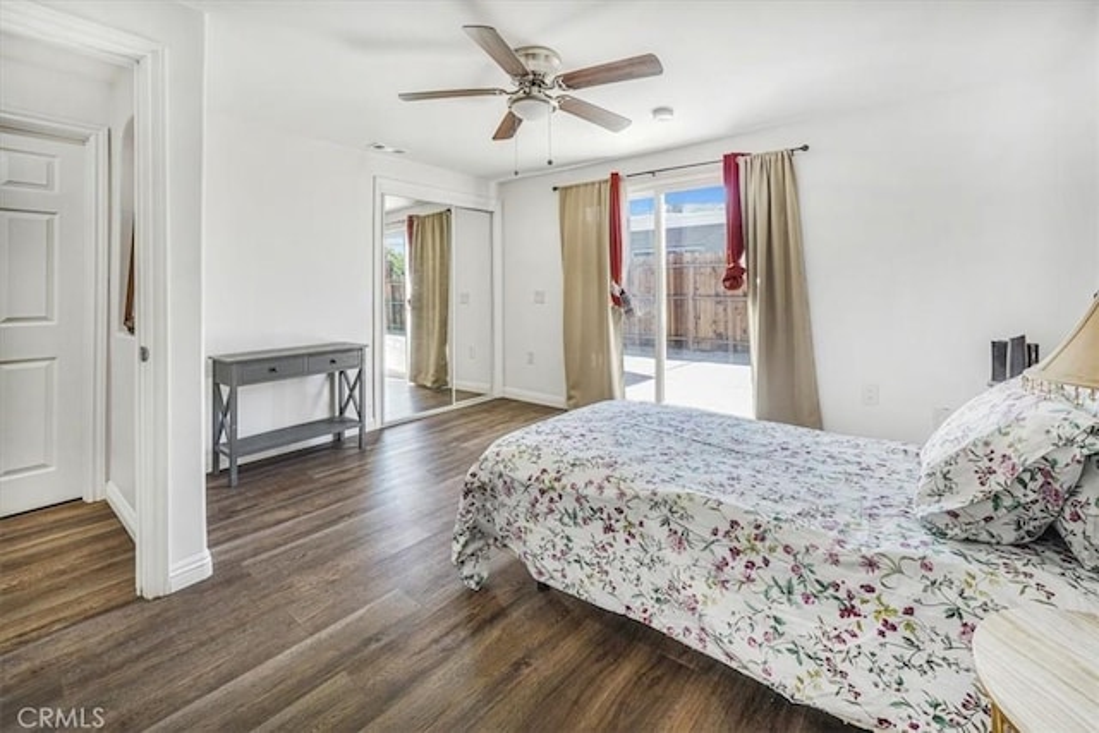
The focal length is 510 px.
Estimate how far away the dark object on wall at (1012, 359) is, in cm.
280.3
